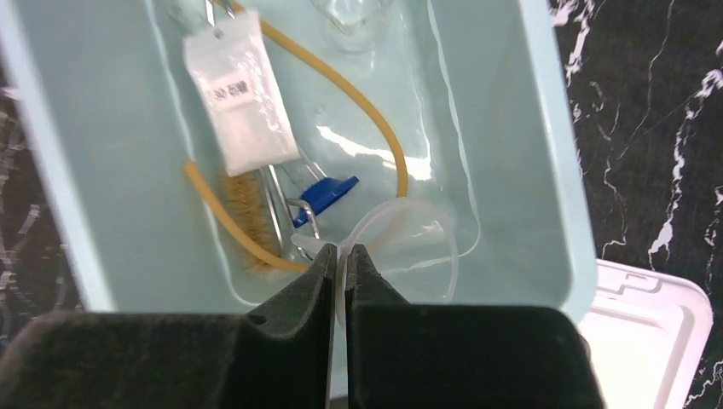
<question>Which is farther out, point (514,179) or point (500,393)?</question>
<answer>point (514,179)</answer>
<question>Camera distance of point (563,142)? I need it in millimetres. Number only.</question>
<answer>146</answer>
<question>How far away does point (698,123) sit from the point where this was shot? I need it in millimetres. Number only.</question>
<answer>287</answer>
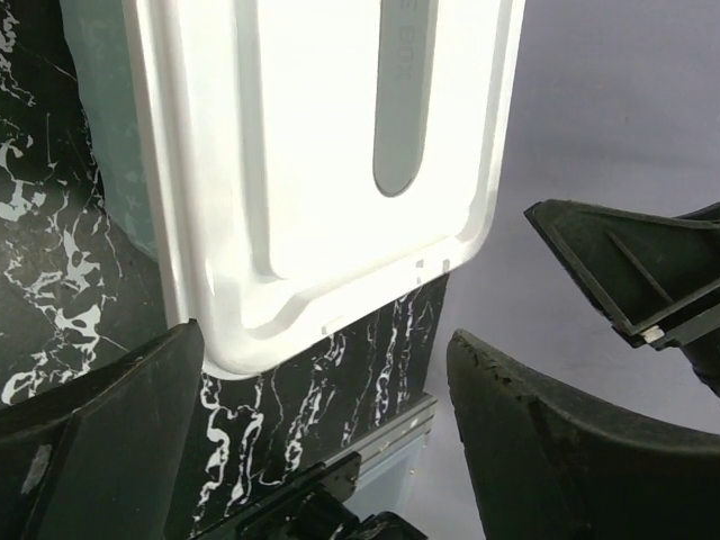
<question>Which is farther out, point (129,432) or point (251,461)?</question>
<answer>point (251,461)</answer>
<question>Camera distance of point (468,307)? I need it in millimetres. Number only.</question>
<answer>703</answer>
<question>How far away does point (632,81) sit from the point where this was shot? I need it in millimetres. Number only.</question>
<answer>555</answer>
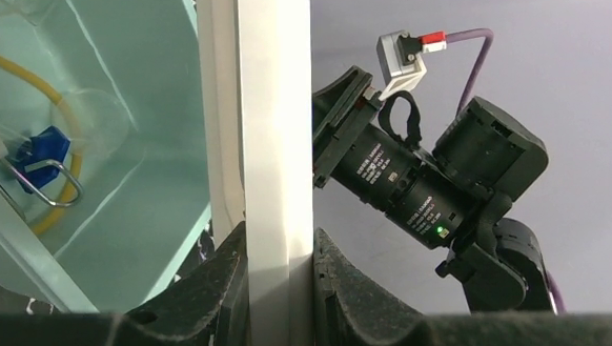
<question>Which is farther out, point (85,195) or point (515,107)?</question>
<answer>point (515,107)</answer>
<question>Camera distance of point (150,294)? I need it in millimetres. Number only.</question>
<answer>311</answer>
<question>How far away does point (251,25) sit from the point where this was shot? I need it in millimetres. Number only.</question>
<answer>102</answer>
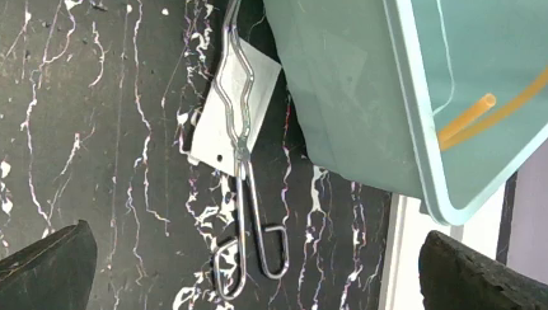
<question>Which is farther out, point (108,135) or point (430,38)?</question>
<answer>point (430,38)</answer>
<question>Camera distance of point (530,111)? I need it in millimetres. Number only.</question>
<answer>477</answer>
<question>How far away does point (232,127) sit from the point where this was shot? I need it in millimetres. Number only.</question>
<answer>414</answer>
